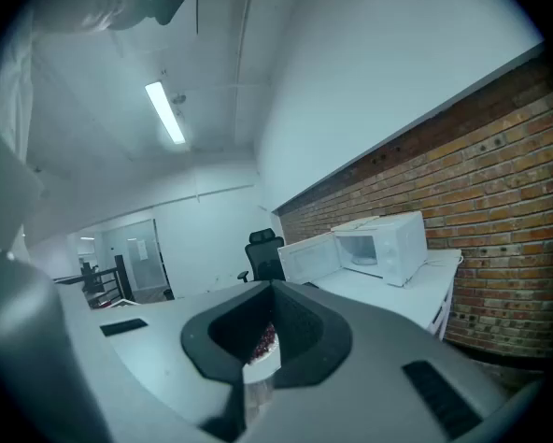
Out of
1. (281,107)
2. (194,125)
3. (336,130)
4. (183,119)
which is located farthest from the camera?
(194,125)

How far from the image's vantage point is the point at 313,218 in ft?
5.905

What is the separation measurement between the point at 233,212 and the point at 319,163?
2245 mm

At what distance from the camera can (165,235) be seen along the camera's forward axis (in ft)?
8.361

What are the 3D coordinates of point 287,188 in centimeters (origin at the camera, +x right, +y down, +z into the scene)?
(15.4, -47.3, 197.6)

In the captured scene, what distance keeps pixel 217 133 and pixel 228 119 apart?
1.475ft

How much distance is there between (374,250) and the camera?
851mm

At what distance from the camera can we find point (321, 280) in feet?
2.554

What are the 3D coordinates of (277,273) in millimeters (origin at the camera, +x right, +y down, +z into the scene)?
(18, 662, 1759)

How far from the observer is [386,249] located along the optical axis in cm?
49.6

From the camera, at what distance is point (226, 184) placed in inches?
115.87

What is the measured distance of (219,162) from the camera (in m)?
2.907

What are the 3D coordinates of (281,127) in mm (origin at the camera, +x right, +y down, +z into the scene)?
(67, -1206, 1603)

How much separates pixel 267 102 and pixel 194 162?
202.7 centimetres

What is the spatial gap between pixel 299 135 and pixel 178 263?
10.418 feet

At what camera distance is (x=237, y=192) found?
3012 millimetres

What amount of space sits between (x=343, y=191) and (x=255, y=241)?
1.273 m

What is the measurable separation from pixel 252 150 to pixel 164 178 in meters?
2.110

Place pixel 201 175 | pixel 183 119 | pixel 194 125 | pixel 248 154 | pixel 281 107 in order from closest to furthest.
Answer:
pixel 281 107 < pixel 183 119 < pixel 194 125 < pixel 201 175 < pixel 248 154

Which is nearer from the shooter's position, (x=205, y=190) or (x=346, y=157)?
(x=346, y=157)

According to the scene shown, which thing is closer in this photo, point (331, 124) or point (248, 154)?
point (331, 124)

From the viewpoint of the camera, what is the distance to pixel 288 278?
803 millimetres
